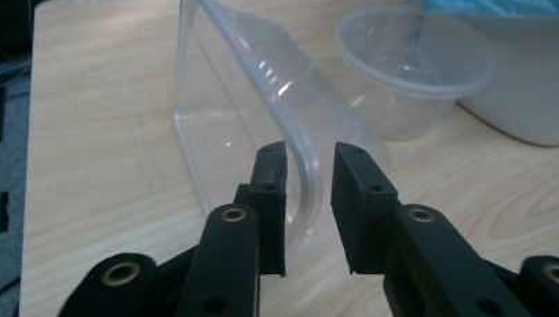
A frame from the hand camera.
Query: When you look at this picture and think about how far things are from the camera, which would you say is nearer, the bowl seen at 415,61 or the surface at 84,181?
Result: the surface at 84,181
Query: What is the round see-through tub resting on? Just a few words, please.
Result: a light wooden surface
Query: Judging from the image, how far is the bowl seen at 415,61 from the surface at 307,308? Roughly is fine.
Result: 270 millimeters
Query: distance from camera to the surface at 266,203? Roughly is fine.
Result: 78 millimeters
Query: What is the range offset of the surface at 53,8 behind the surface at 24,268? Roughly is fine.
Result: 194 millimeters
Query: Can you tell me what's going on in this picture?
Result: A black two-fingered gripper is positioned around the edge of a bent clear plastic piece on a light wooden surface, with a round clear tub and a pale object with something blue on top behind it.
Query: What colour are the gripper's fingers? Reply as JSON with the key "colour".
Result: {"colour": "black"}
